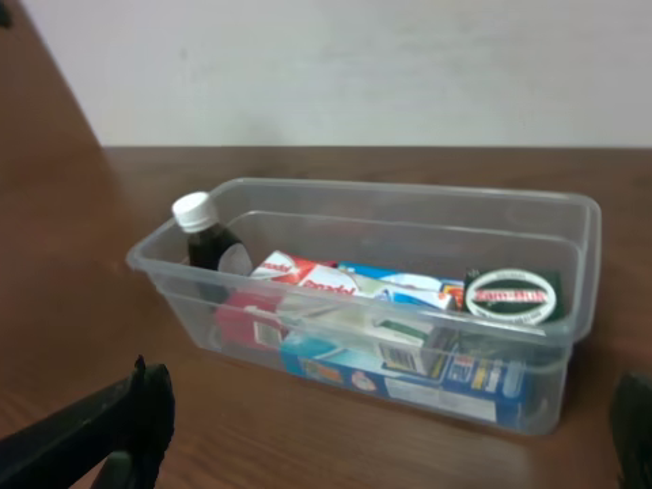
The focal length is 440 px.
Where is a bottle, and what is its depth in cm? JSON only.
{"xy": [215, 249], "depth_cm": 35.5}
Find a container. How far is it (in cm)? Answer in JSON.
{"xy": [427, 230], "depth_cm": 35.8}
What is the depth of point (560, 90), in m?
0.538
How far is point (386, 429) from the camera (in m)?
0.280
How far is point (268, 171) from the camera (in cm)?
67.4
